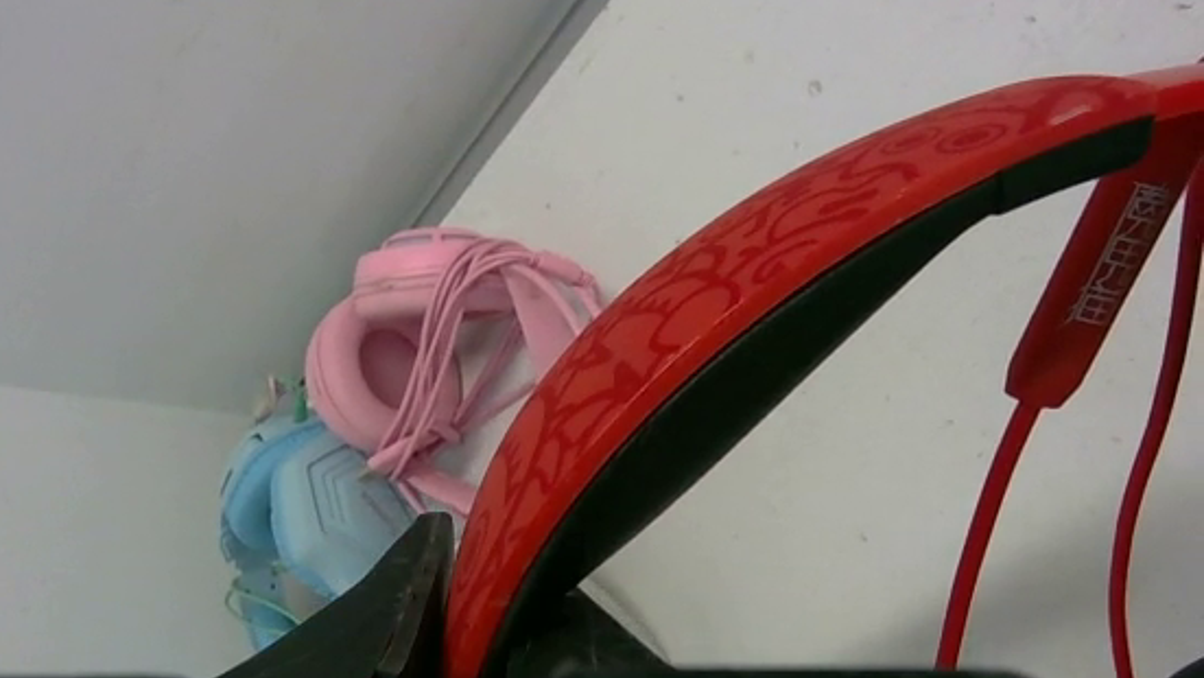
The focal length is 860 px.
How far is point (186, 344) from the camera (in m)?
0.739
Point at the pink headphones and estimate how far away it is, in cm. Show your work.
Pixel: (385, 388)
Endpoints: (370, 452), (508, 242)
Apparent span = √((508 − 370)² + (452 − 242)²) = 251 px
Real span ≈ 15.2 cm
Distance from the camera = focal length × real span / apparent span = 860 × 15.2 / 251 = 52.1 cm
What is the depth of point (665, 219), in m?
0.460
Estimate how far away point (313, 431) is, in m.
0.571
